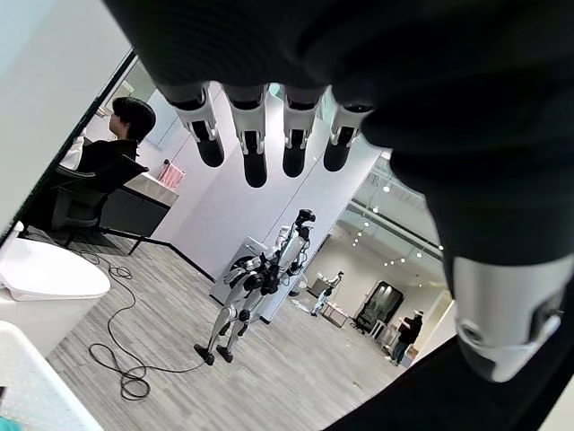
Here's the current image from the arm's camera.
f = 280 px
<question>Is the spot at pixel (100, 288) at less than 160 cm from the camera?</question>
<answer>yes</answer>
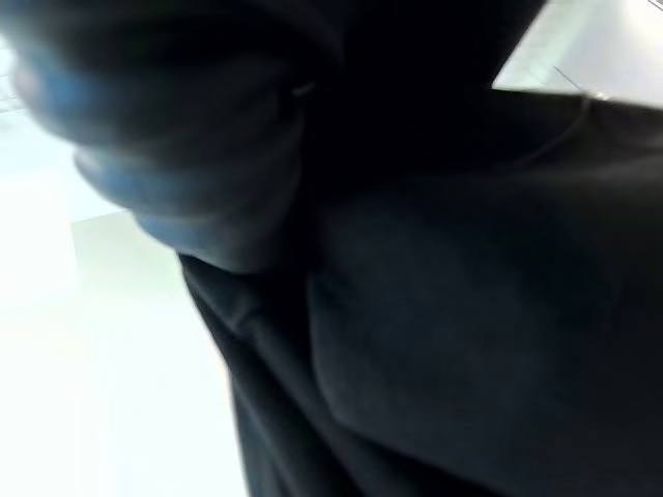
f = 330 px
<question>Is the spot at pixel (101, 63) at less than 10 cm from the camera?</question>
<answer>yes</answer>
